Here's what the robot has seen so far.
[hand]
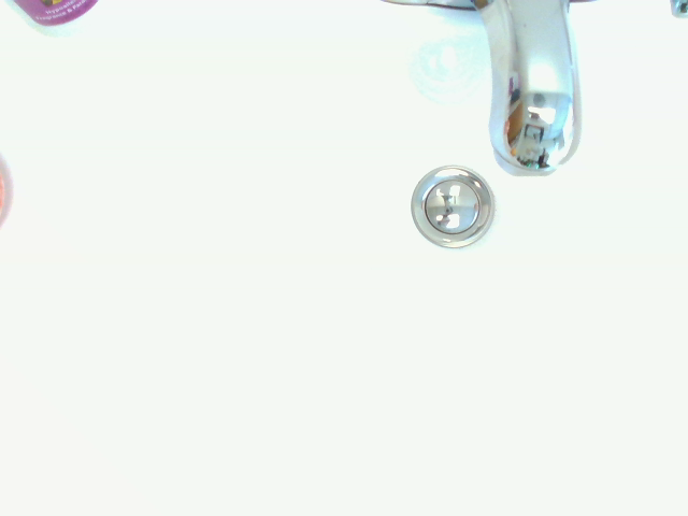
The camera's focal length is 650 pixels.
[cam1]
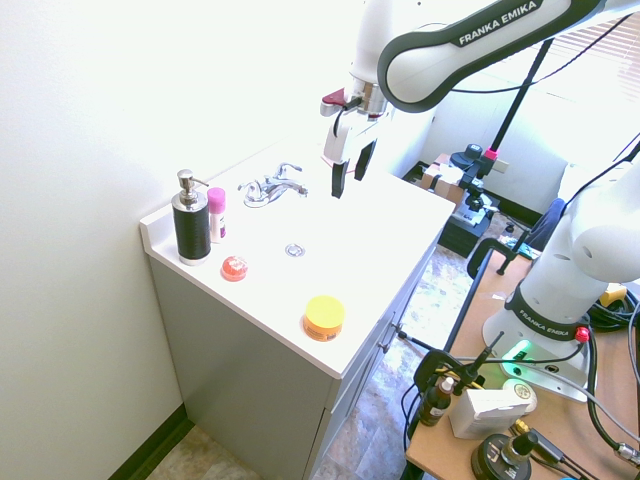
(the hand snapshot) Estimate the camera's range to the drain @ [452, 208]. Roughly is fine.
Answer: Approximately 0.45 meters.
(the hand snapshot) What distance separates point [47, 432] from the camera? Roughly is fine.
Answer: Approximately 0.46 meters.
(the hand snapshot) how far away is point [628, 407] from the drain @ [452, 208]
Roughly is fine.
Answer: Approximately 0.18 meters.
